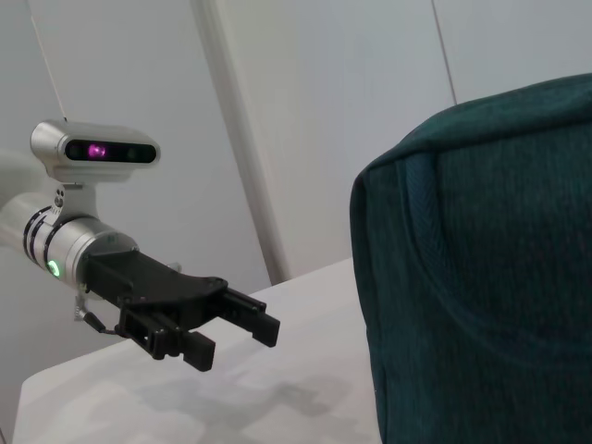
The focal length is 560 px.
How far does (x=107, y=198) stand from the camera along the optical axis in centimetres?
131.6

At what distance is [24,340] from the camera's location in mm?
1317

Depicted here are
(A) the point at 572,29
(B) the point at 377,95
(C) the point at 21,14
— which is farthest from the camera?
(C) the point at 21,14

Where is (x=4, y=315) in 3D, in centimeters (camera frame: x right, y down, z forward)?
(-68.6, 21.2, 130.3)

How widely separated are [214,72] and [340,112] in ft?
1.750

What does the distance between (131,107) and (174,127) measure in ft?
0.338

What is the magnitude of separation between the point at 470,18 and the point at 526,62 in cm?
8.7

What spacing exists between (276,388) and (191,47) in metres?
1.022

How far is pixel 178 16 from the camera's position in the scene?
1288 mm

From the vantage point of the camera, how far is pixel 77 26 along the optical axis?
125.6cm

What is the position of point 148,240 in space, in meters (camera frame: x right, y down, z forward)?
(-0.368, 0.041, 1.344)

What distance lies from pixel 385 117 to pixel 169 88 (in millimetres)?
681

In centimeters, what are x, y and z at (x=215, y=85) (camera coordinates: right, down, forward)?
(-20.8, -33.0, 133.9)

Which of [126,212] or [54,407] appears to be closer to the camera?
[54,407]

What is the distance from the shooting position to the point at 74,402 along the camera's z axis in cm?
54.9

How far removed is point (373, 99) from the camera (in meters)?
0.819

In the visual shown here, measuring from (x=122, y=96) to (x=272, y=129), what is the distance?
38.3 cm

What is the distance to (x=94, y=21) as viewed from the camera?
1.260m

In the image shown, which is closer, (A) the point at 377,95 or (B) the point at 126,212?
(A) the point at 377,95

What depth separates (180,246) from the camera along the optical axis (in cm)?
135.9

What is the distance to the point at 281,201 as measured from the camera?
1264 mm

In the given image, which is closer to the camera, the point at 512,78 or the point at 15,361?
the point at 512,78

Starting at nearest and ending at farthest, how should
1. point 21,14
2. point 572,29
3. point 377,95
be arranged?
1. point 572,29
2. point 377,95
3. point 21,14
